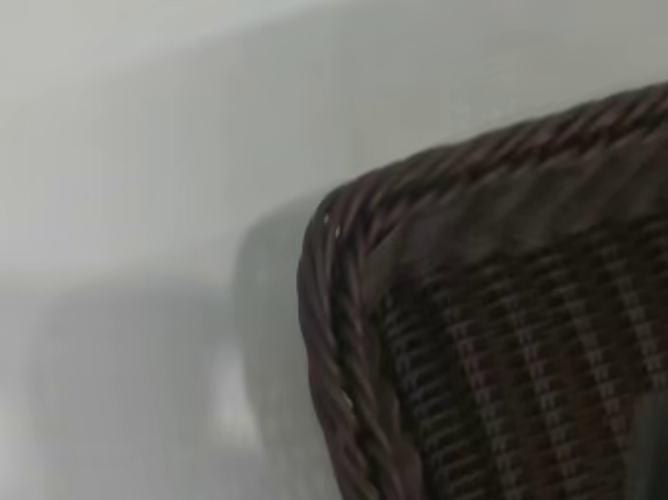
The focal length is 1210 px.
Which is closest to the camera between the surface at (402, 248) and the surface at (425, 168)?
surface at (425, 168)
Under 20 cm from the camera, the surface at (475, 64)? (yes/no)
no
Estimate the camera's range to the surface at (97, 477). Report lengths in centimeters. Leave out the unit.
39.6
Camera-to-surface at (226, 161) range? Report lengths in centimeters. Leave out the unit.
41.3
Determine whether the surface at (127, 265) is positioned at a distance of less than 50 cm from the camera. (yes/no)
yes
